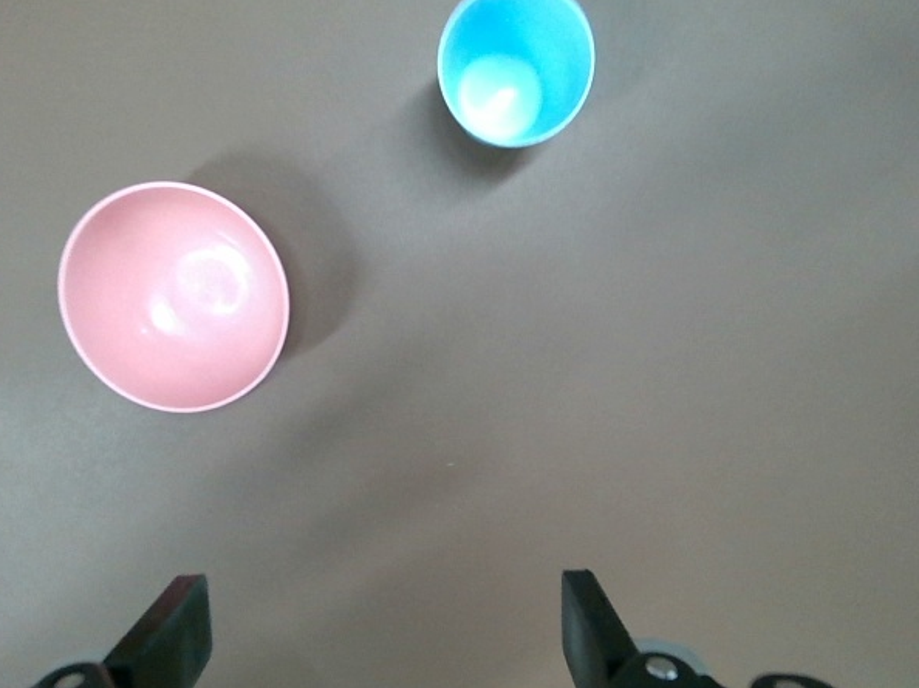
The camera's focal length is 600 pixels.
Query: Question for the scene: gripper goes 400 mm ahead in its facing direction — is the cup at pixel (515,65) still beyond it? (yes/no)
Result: No
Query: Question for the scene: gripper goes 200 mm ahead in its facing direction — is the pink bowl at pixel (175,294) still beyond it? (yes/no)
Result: Yes
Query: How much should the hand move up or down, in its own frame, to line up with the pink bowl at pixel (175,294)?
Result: Shift 77 mm up.
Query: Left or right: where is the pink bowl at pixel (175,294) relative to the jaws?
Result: Going by the photo, left.
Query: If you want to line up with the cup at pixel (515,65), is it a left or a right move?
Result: Pretty sure it's right.
